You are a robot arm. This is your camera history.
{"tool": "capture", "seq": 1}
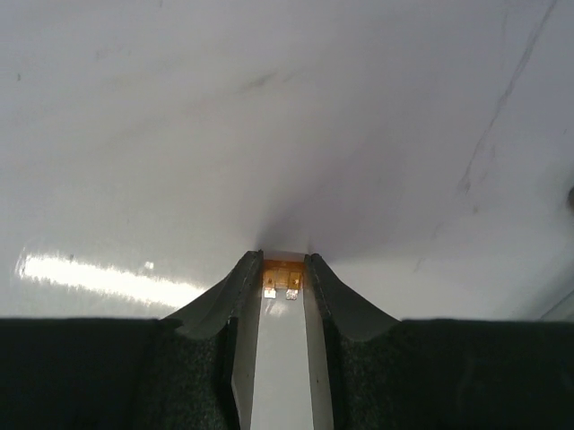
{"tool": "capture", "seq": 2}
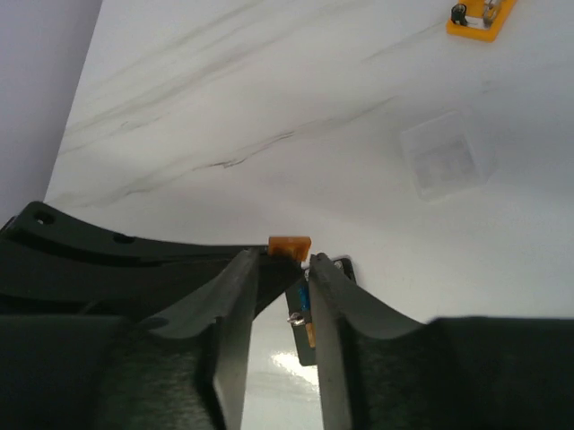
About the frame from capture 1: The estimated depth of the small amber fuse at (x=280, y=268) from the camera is 151 mm.
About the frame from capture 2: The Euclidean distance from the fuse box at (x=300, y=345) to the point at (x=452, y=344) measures 311 mm.
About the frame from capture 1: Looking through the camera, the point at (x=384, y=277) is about 155 mm away.
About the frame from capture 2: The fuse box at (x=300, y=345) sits 324 mm from the camera.
